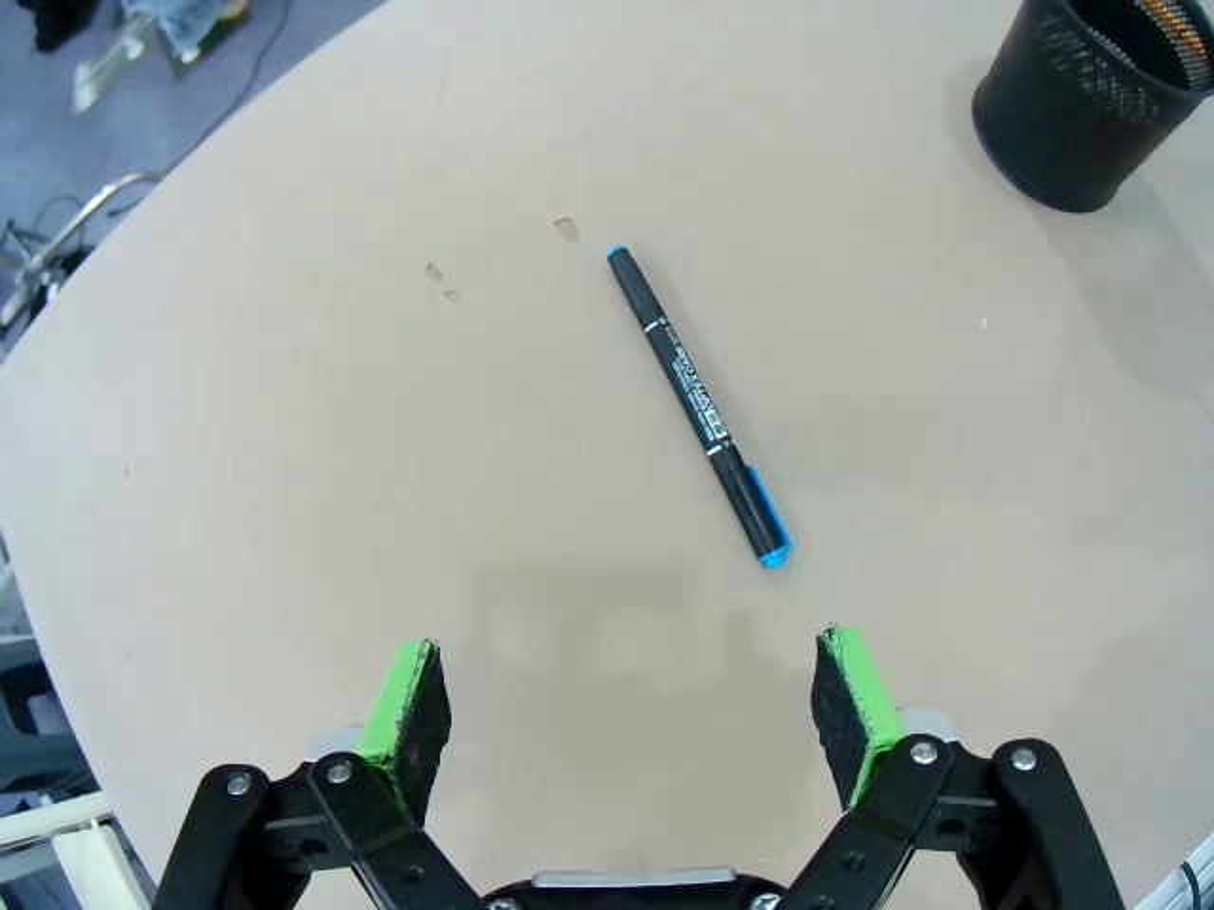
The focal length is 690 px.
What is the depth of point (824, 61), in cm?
25.8
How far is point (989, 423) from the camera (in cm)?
23.3
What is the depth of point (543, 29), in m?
0.278
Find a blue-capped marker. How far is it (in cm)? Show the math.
Location: (740, 478)
Edge pixels: (622, 247), (781, 563)
Span in pixels = √((781 - 622)² + (563 - 247)²) = 354 px
Physical span ≈ 13.1 cm
Depth = focal length × physical span / span in pixels = 690 × 13.1 / 354 = 25.5 cm
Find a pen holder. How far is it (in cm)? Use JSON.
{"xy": [1089, 84], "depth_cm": 16.5}
